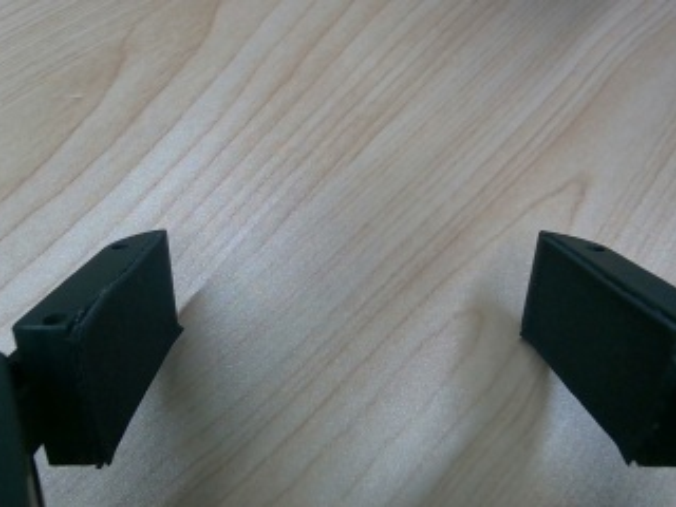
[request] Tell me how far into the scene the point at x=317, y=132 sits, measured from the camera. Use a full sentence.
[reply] From where the picture was taken, the point at x=317, y=132 is about 12.7 cm away.
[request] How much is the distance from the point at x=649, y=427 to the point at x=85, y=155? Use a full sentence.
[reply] The real-world distance between the point at x=649, y=427 and the point at x=85, y=155 is approximately 13.5 cm.
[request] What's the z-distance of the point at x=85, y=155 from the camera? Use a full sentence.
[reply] The image puts the point at x=85, y=155 at a depth of 12.0 cm.
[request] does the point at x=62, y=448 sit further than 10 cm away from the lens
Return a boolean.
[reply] false
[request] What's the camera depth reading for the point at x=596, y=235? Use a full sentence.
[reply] The point at x=596, y=235 sits 11.6 cm from the camera.
